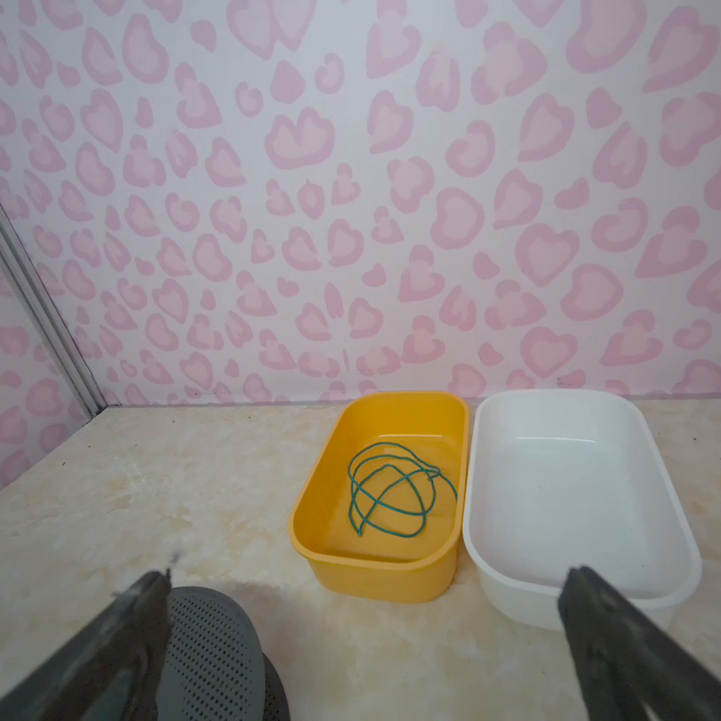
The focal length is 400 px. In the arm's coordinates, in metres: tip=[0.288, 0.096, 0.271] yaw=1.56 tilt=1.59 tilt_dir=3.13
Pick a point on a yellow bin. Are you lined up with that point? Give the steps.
Yellow bin: pixel (381, 566)
Going straight down, the gripper lands: below the image
Gap right in the image ≈ -0.025 m
Gap up in the image ≈ 0.165 m
Image right, in the arm's axes = (cos(yaw), sin(yaw)) = (cos(1.56), sin(1.56)) = (0.011, 1.000)
Image up, in the arm's axes = (-sin(yaw), cos(yaw)) = (-1.000, 0.011)
Move = gap right × image right + gap up × image up = -0.025 × (0.011, 1.000) + 0.165 × (-1.000, 0.011) = (-0.165, -0.023) m
Goal = tip + move = (0.288, 0.096) + (-0.165, -0.023) = (0.123, 0.073) m
Length of the move = √((-0.165)² + (-0.023)²) = 0.167 m
Lined up (within 0.02 m)? 0.167 ≥ 0.02, so no
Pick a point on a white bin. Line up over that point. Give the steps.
White bin: pixel (569, 497)
Going straight down, the gripper lands: below the image
Gap right in the image ≈ 0.167 m
Gap up in the image ≈ 0.258 m
Image right, in the arm's axes = (cos(yaw), sin(yaw)) = (cos(1.56), sin(1.56)) = (0.011, 1.000)
Image up, in the arm's axes = (-sin(yaw), cos(yaw)) = (-1.000, 0.011)
Move = gap right × image right + gap up × image up = 0.167 × (0.011, 1.000) + 0.258 × (-1.000, 0.011) = (-0.256, 0.170) m
Goal = tip + move = (0.288, 0.096) + (-0.256, 0.170) = (0.032, 0.266) m
Length of the move = √((-0.256)² + 0.170²) = 0.307 m
Lined up already (within 0.02 m)? 0.307 ≥ 0.02, so no
